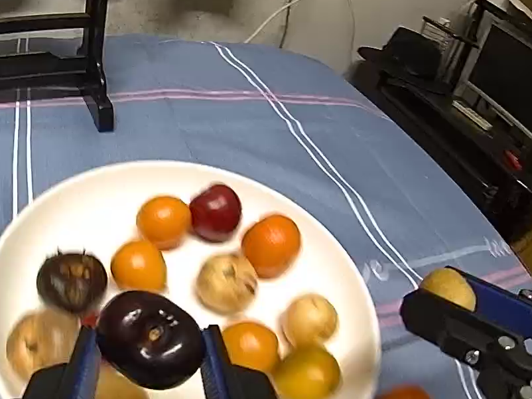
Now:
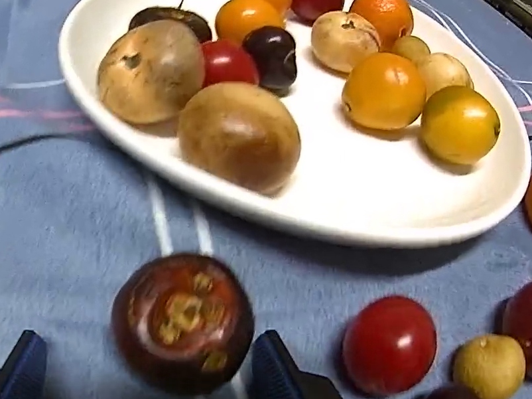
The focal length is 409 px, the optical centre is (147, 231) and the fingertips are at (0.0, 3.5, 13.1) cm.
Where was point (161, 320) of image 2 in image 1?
out of view
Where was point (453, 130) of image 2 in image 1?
[294, 388]
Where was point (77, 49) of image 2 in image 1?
out of view
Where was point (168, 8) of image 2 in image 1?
[73, 255]
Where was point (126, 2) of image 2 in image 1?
[39, 235]
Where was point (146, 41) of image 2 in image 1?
[42, 334]
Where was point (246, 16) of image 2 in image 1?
[135, 266]
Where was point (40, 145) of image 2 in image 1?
out of view
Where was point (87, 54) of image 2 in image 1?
[1, 312]
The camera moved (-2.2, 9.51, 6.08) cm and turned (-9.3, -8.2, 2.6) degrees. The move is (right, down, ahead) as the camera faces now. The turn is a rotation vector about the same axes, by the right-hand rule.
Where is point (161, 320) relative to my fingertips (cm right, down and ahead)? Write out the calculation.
Same point in image 1: out of view, so can't triangulate
Depth by eye ~ 10.7 cm
Right of the camera = (x - centre x) * depth / focal length = (161 - 147) * 10.7 / 409 = 0.4 cm
Down from the camera = (y - centre y) * depth / focal length = (320 - 231) * 10.7 / 409 = 2.3 cm
Offset = (right, down, depth) - fingertips = (0.4, 2.3, 10.7) - (0.0, 3.5, 13.1) = (0.4, -1.2, -2.4) cm
If I closed now, would that point be between the fingertips? maybe
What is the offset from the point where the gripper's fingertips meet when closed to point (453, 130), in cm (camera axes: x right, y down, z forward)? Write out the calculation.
Same point in image 1: (294, 388)
Lens distortion: too large to triangulate
Depth by eye ~ 14.0 cm
Right of the camera ~ 13.6 cm
Down from the camera ~ -4.5 cm
Offset = (right, down, depth) - fingertips = (13.6, -4.5, 14.0) - (0.0, 3.5, 13.1) = (13.6, -8.0, 0.9) cm
If I closed now, would that point be between the fingertips? no
